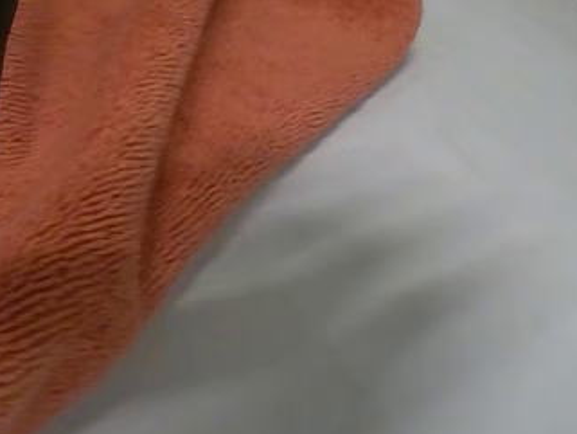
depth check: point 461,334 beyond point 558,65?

no

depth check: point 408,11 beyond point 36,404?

yes

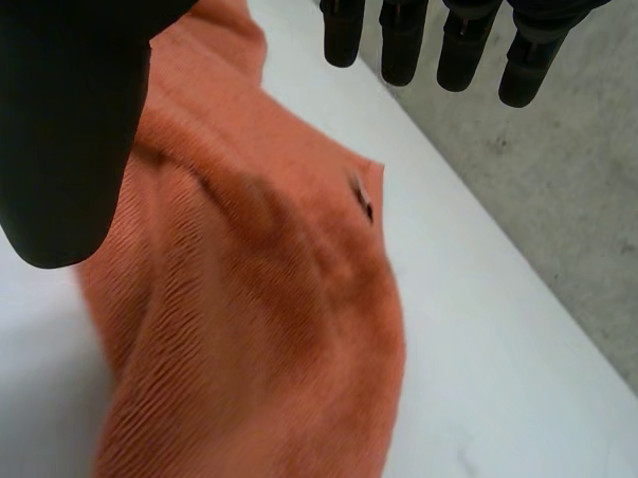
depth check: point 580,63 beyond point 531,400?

yes

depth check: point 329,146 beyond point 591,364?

no

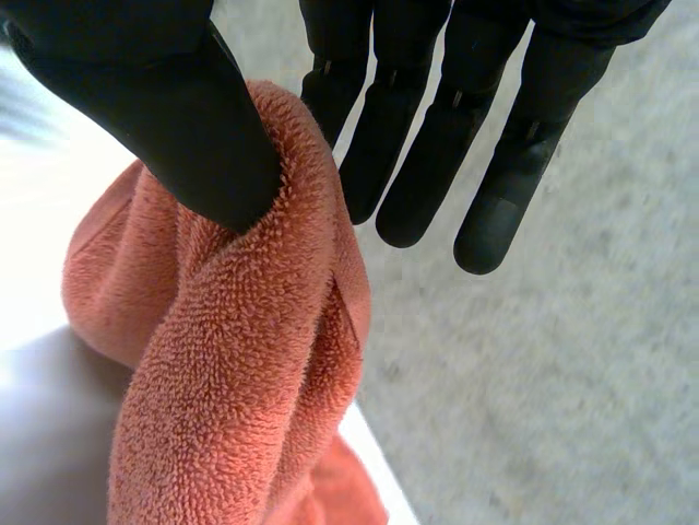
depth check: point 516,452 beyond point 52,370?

yes

